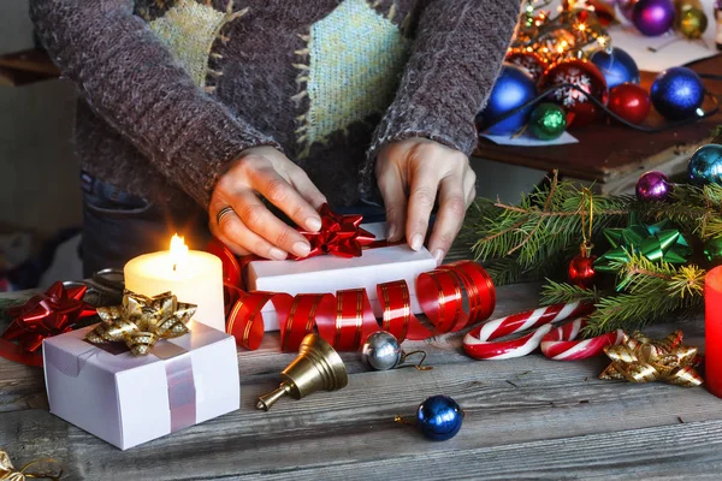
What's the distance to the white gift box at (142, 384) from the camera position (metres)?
1.12 m.
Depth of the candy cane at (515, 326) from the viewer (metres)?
1.33 m.
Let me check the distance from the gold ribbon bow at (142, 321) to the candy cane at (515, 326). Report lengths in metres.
0.36 m.
